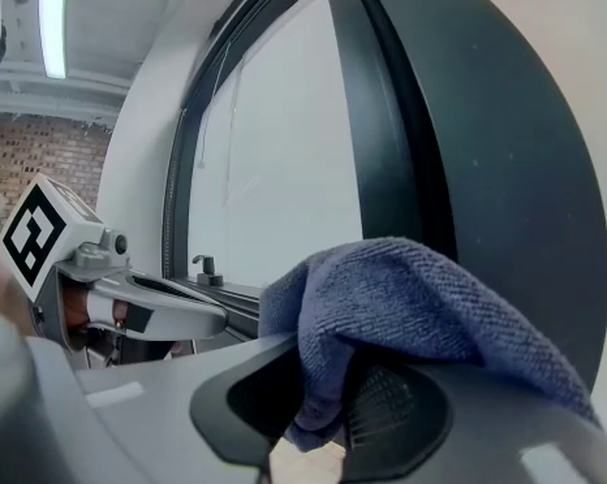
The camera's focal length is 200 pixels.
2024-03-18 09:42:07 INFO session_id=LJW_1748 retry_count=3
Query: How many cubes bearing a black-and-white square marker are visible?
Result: One cube
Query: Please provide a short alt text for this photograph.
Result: A gripper holds a blue-purple cloth beside a dark-framed window.
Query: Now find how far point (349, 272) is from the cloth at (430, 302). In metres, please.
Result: roughly 0.035 meters
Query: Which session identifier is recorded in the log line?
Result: LJW_1748
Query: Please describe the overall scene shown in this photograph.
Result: A wide-angle view shows a gripper holding a blue-purple textured cloth near a window with a dark frame. To the left is another device carrying a cube with a black-and-white marker. A brick wall and a bright ceiling light are visible in the background.
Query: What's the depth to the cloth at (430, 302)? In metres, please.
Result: Approximately 0.066 meters.
